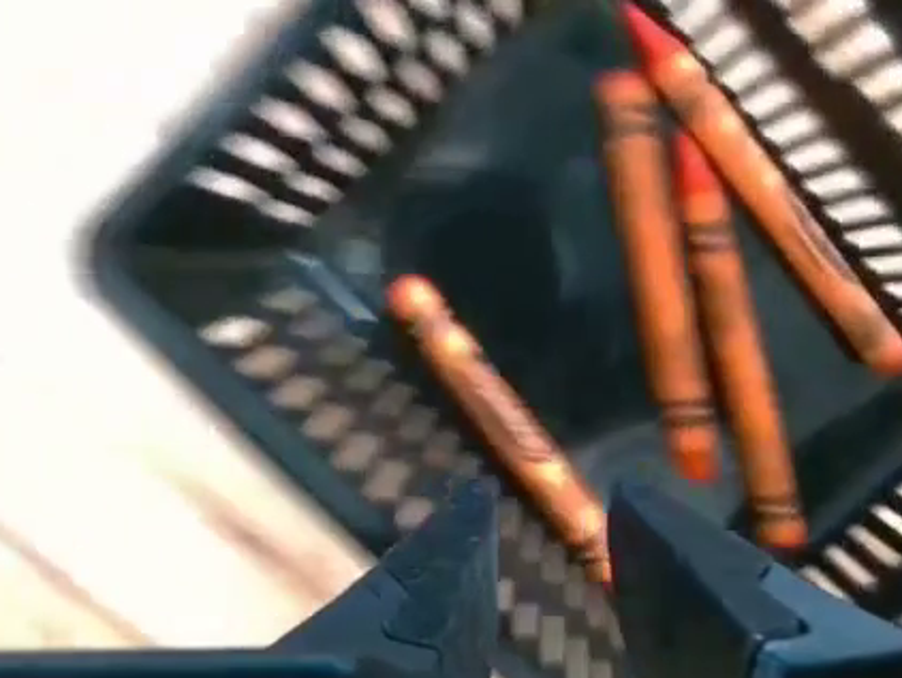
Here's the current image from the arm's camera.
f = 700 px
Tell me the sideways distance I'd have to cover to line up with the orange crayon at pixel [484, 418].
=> From here, 1.3 centimetres left.
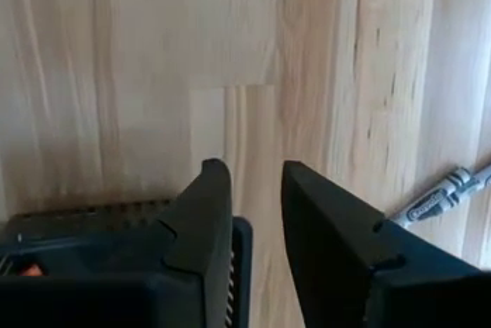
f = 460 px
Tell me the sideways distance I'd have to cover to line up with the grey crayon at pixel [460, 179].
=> From here, 13.4 centimetres right.
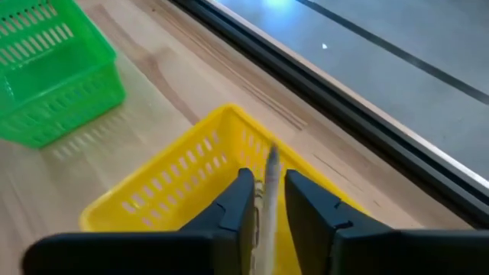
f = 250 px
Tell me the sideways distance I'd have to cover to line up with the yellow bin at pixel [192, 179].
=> From here, 5.3 centimetres left.
